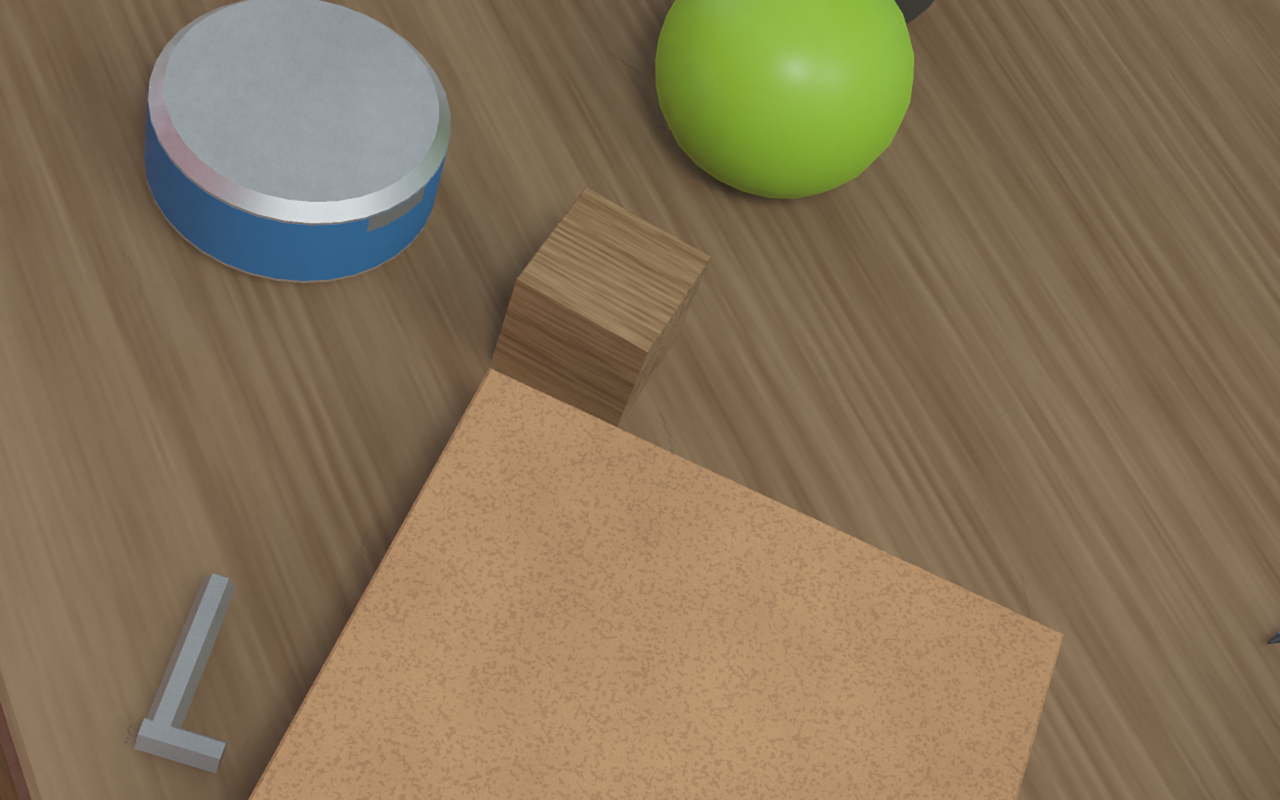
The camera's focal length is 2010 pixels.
[request] Which is nearer in depth, the point at [866, 265] or the point at [279, 791]?
[reply] Should be the point at [279, 791].
[request] Depth estimate for the cube seen at [598, 308], please. A rough figure will do.
[reply] 54 centimetres.
[request] how far is the hex key seen at [185, 682] from the point at [575, 692] in real life
A rough figure will do.
[reply] roughly 10 centimetres
